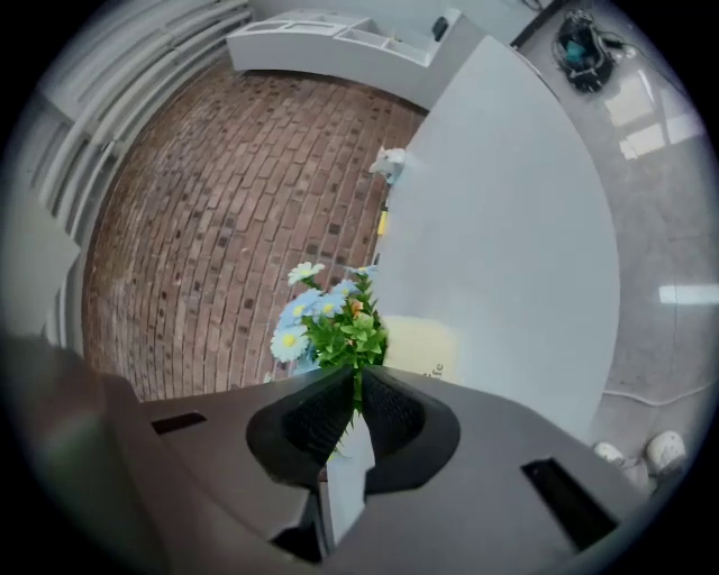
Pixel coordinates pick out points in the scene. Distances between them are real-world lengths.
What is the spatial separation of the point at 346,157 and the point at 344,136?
0.14 meters

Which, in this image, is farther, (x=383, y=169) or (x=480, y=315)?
(x=383, y=169)

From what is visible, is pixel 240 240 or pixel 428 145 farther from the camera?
pixel 240 240

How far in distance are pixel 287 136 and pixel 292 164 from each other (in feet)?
0.60

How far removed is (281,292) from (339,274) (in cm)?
23.2

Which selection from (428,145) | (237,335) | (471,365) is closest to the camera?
(471,365)

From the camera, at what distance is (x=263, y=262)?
1.936 feet

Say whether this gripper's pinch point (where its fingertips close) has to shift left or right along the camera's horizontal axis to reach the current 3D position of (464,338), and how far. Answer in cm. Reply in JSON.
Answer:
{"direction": "right", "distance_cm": 11.6}

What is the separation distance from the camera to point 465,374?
141mm

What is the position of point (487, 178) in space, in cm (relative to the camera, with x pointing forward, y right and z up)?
(16.3, 15.9, 13.4)

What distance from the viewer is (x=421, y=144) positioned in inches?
15.90

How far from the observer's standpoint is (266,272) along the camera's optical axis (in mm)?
592

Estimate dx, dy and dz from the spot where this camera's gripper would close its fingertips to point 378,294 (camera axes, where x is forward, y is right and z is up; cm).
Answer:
(36.6, 5.6, 2.3)

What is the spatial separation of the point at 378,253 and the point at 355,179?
1.214 ft

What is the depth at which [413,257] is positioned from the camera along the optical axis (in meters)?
0.32

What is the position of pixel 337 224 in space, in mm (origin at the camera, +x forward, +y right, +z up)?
(654, -91, 241)

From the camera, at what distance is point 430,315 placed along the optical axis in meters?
0.23

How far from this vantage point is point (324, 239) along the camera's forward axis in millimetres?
641

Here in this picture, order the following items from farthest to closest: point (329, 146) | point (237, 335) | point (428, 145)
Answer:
point (329, 146)
point (237, 335)
point (428, 145)

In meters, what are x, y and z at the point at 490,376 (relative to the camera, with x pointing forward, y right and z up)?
(0.115, 0.112, -0.080)

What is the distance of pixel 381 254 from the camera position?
0.54 metres

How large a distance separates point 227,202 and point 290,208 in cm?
27.9

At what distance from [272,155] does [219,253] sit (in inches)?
18.94

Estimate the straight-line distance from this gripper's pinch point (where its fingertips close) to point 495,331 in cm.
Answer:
12.9

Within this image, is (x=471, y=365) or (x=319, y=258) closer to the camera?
(x=471, y=365)

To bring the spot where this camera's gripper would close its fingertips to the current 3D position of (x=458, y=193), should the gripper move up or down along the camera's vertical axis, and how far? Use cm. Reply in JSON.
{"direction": "up", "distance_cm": 18.9}

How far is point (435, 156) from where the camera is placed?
31.1 centimetres
